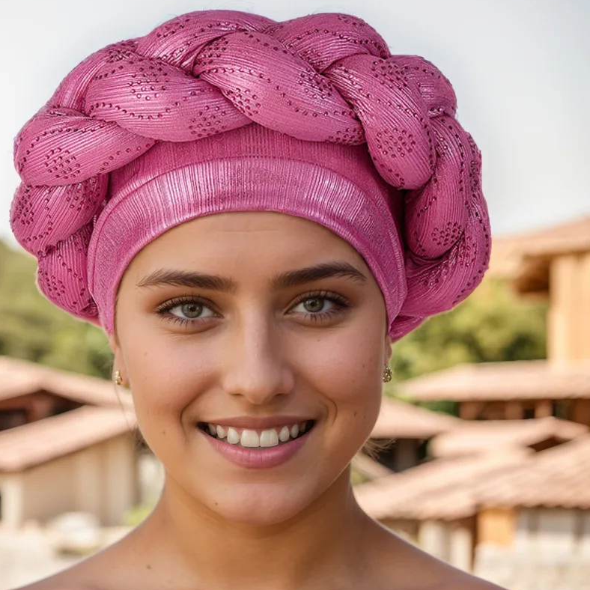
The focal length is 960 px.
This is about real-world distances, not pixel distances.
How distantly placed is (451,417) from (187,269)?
19729mm

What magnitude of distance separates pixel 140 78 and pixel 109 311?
475 millimetres

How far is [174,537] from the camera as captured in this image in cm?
199

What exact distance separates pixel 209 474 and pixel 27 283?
77.6 feet

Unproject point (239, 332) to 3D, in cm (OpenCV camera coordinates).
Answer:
(-10, 7, 167)

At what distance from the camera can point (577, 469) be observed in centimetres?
1240

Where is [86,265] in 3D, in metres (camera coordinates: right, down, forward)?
(-0.44, -0.06, 1.99)

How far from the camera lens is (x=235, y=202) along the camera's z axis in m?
1.70

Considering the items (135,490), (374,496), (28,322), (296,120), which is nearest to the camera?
(296,120)

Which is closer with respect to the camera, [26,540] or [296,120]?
[296,120]

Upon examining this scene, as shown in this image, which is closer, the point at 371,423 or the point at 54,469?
the point at 371,423

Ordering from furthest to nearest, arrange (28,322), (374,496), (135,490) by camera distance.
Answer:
(28,322) > (135,490) > (374,496)

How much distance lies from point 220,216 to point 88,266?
0.40 metres

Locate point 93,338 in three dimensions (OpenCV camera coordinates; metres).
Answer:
(-4.99, 1.07, 23.63)

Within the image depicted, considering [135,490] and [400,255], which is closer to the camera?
[400,255]

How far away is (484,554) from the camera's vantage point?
37.8 ft

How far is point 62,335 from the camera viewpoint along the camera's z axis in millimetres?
23645

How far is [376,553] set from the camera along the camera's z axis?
6.71 ft

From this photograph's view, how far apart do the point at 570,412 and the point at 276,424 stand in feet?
50.4

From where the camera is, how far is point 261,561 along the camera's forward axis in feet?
6.25

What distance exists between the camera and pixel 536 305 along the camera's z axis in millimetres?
24604

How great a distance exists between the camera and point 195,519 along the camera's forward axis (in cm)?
192

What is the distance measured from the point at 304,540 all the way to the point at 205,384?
1.41ft
